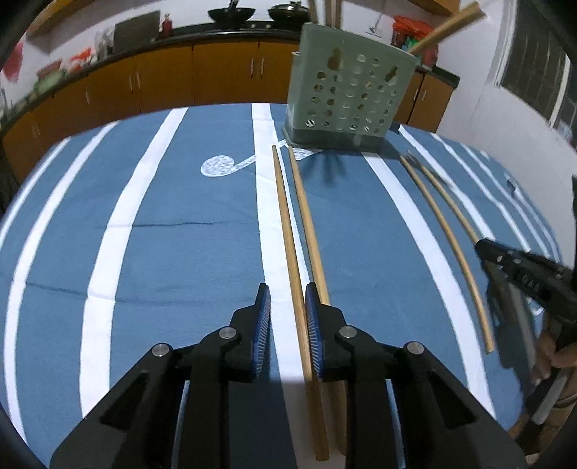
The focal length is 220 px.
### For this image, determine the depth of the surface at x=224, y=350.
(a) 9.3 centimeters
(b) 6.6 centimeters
b

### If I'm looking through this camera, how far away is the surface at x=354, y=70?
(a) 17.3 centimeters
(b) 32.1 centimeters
a

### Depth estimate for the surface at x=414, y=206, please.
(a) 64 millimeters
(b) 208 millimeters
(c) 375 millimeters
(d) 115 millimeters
b

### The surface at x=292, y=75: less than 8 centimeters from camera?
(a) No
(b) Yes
a

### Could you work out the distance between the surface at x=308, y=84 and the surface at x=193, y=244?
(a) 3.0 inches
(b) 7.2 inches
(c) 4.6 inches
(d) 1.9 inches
b

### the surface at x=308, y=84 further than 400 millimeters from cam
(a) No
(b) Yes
a

